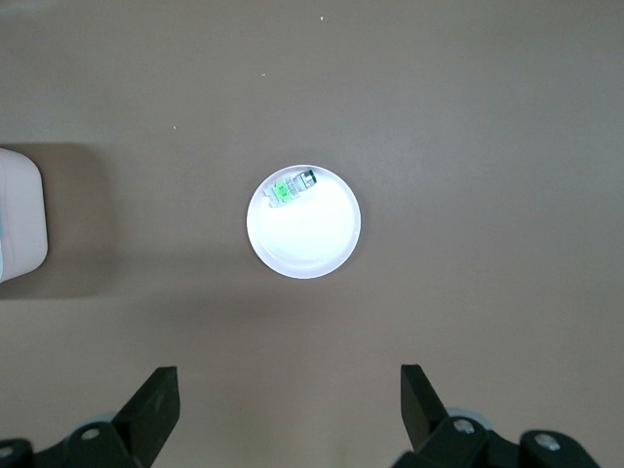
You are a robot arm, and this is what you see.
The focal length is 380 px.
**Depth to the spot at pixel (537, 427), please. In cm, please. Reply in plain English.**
From where the picture was taken, the spot at pixel (537, 427) is about 67.1 cm away.

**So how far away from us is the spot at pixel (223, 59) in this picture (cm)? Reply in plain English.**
The scene depth at the spot at pixel (223, 59) is 60.2 cm.

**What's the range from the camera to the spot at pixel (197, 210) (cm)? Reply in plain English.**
The spot at pixel (197, 210) appears at a camera distance of 62.5 cm.

